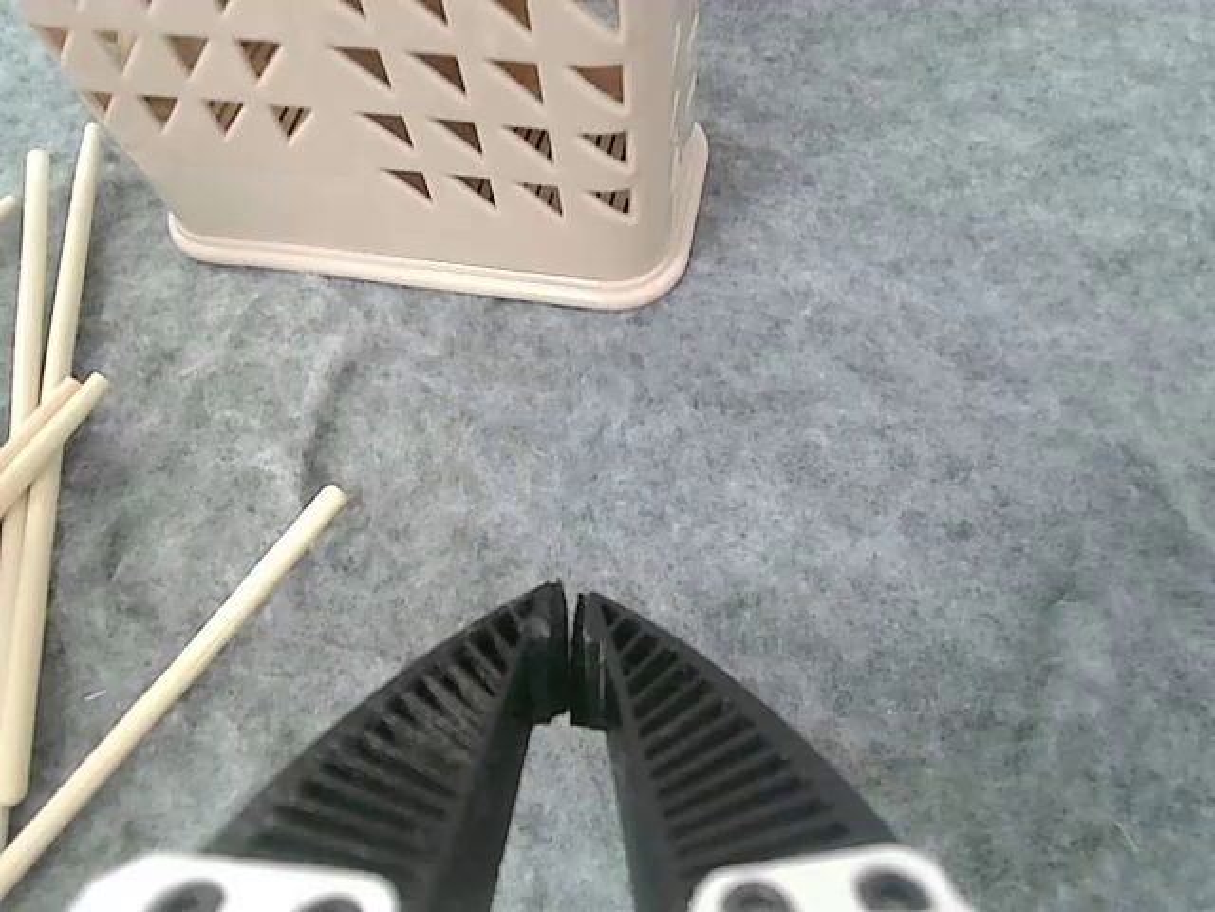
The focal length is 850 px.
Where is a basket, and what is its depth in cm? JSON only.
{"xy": [439, 171], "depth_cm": 18.9}
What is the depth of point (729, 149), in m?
0.237
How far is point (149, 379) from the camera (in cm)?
21.2
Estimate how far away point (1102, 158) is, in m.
0.228
